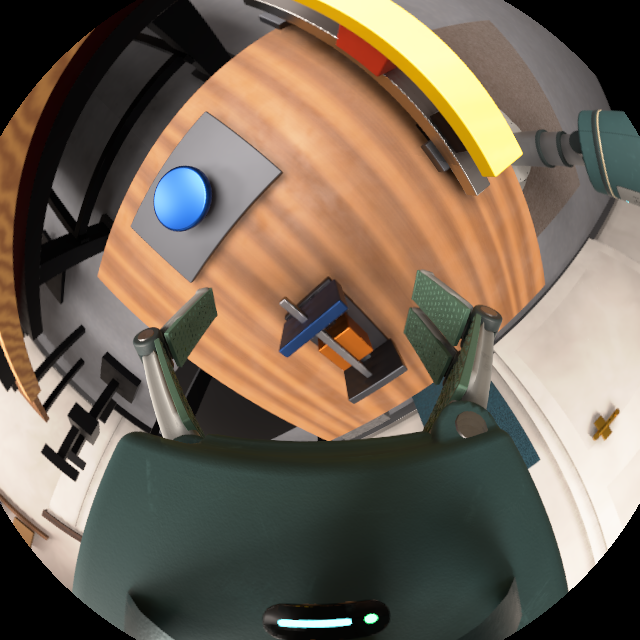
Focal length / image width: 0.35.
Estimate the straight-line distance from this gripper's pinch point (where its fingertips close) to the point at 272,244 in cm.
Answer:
11.6

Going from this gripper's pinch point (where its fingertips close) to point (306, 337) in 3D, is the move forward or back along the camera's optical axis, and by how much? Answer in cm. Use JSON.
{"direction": "forward", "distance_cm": 5.5}

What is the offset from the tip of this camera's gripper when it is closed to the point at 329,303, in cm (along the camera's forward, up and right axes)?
(4.6, 0.2, 1.5)

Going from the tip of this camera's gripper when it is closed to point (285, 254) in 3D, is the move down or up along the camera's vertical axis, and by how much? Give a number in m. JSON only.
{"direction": "up", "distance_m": 0.063}

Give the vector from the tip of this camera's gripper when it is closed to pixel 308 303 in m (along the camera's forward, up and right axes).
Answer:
(0.093, 0.005, -0.008)

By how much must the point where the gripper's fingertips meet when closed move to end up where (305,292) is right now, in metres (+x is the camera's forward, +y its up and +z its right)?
(0.107, 0.020, -0.013)

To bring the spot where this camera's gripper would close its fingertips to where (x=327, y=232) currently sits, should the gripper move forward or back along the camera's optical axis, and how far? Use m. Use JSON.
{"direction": "forward", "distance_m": 0.069}

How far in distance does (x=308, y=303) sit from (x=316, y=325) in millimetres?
53

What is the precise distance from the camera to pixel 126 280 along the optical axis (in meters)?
0.26

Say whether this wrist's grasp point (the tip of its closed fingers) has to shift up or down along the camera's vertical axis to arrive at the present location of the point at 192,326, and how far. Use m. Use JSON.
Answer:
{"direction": "down", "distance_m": 0.019}

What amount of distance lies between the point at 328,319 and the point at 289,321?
7.4 cm

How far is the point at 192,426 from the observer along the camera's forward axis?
0.07 m

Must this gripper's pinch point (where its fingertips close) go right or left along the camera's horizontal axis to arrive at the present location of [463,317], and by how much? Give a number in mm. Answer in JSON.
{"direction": "right", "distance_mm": 87}

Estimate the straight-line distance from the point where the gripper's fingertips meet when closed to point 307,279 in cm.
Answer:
10.5

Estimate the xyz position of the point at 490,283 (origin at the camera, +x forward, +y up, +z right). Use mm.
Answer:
(279, 58, 272)

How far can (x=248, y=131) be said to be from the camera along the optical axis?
6.92 inches

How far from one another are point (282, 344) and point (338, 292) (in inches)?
3.30

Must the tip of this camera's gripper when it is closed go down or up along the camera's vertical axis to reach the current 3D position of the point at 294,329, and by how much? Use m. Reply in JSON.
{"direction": "down", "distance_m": 0.025}

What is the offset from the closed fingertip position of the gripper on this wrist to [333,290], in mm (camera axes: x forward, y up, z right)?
(61, 17, 20)

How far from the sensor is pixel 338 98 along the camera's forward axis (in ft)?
0.52
